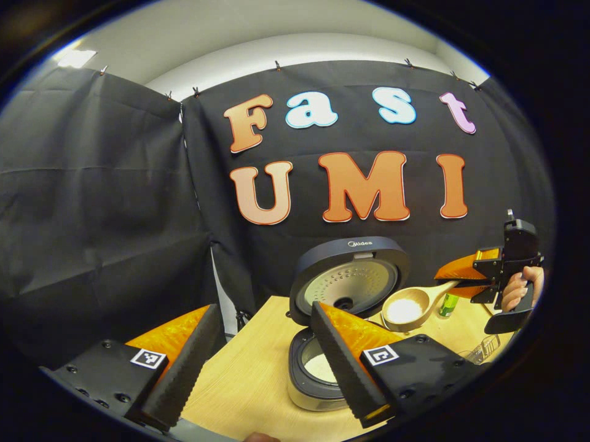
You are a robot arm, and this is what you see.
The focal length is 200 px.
1. Would you say the spot at pixel [249, 299] lies more than 0.7 meters from where the camera is?
yes
2. Give me the depth of the spot at pixel [231, 327].
I'd say 1.115 meters.
3. how far between the spot at pixel [244, 359] and the open cooker at [320, 368]
Estimated: 0.216 meters.
4. Let me know the depth of the open cooker at [320, 368].
I'd say 0.320 meters.
5. How far is the spot at pixel [204, 294] from where the picture was taken?
Estimated at 0.899 meters.
6. Give me the range from the camera to the spot at pixel [241, 203].
Close to 0.939 meters.
7. Range to the spot at pixel [257, 174]?
0.887 meters, roughly.
8. Find the distance between the spot at pixel [244, 359] and the camera.
Its depth is about 0.395 meters.
